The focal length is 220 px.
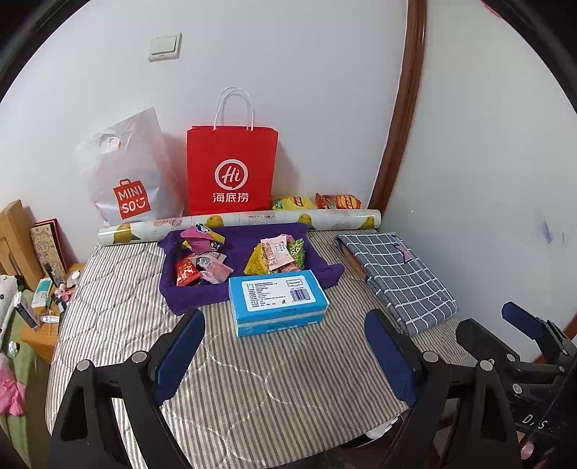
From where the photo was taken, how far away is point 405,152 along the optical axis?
0.68 m

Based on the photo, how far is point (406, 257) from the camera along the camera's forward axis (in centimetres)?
57.6

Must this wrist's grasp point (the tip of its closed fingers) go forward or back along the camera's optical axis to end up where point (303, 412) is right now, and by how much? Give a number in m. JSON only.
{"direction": "forward", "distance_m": 0.122}

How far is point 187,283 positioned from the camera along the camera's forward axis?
0.39 meters

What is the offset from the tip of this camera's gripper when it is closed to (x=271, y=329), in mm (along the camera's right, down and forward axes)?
(-23, 98, 225)

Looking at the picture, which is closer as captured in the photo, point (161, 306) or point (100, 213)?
point (161, 306)

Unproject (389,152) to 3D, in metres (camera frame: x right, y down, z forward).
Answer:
(0.400, -0.376, 0.720)

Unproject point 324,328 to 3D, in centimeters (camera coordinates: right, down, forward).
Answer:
(7.3, 14.2, 38.6)

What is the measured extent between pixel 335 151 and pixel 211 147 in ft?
1.40

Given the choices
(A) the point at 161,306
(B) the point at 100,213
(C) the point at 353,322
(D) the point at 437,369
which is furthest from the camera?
(B) the point at 100,213

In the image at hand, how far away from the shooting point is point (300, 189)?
751mm

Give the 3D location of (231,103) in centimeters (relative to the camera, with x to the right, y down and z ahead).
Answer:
(-14.8, -40.9, 50.4)

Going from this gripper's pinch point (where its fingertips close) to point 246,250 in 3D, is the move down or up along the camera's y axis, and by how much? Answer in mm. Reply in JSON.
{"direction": "up", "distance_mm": 35}

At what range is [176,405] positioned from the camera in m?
0.23

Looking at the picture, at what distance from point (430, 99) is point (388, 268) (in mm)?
616

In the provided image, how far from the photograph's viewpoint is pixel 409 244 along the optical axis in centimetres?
73.6

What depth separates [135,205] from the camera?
45.6 cm

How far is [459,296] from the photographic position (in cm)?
52.3

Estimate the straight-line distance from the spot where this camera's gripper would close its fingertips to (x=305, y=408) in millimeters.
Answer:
232

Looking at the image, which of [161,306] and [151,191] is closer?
[161,306]

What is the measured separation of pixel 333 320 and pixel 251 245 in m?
0.27

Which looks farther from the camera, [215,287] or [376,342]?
[215,287]

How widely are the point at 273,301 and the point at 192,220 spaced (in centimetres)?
31.5

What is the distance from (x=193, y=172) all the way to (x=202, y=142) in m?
0.08

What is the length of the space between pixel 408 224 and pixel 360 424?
0.70 meters

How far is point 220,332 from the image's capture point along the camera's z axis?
346 mm

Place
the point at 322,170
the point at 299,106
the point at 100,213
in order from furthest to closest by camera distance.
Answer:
the point at 322,170, the point at 299,106, the point at 100,213
